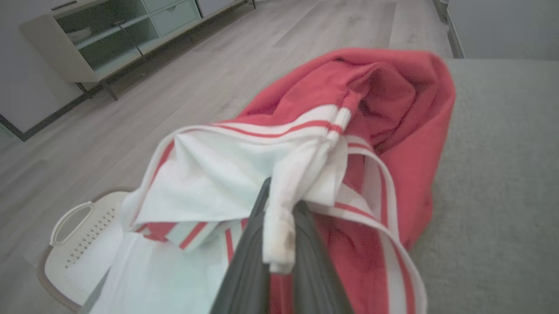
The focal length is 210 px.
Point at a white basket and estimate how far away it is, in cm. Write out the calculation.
Position in the image: (74, 244)
Edge pixels: (57, 299), (107, 191)
Span in the image = sqrt((107 - 57)^2 + (299 - 191)^2) = 119 px
Actual span ≈ 25.3 cm
Distance = focal length * actual span / span in the image = 210 * 25.3 / 119 = 44.6 cm
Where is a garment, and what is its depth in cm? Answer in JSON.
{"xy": [392, 109], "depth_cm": 10.9}
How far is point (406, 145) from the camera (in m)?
0.104
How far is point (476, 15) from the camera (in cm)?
66.7
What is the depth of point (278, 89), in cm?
11.9
